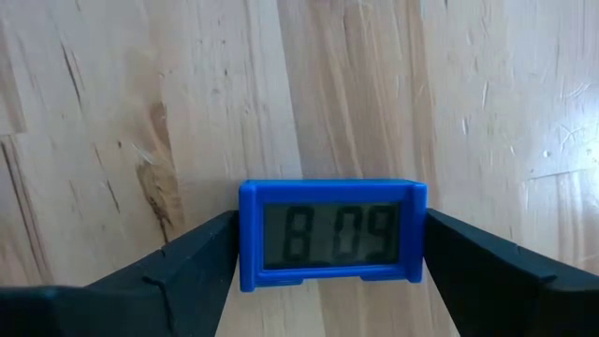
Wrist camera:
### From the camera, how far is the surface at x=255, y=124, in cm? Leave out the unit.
10.2

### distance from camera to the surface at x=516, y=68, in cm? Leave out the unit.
11.3

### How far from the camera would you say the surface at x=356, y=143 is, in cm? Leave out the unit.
10.8

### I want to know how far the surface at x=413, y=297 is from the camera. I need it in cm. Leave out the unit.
11.6

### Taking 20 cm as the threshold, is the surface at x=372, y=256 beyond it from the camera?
Nope.

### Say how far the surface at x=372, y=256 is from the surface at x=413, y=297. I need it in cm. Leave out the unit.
3.5

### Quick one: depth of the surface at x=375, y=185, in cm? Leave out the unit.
9.6

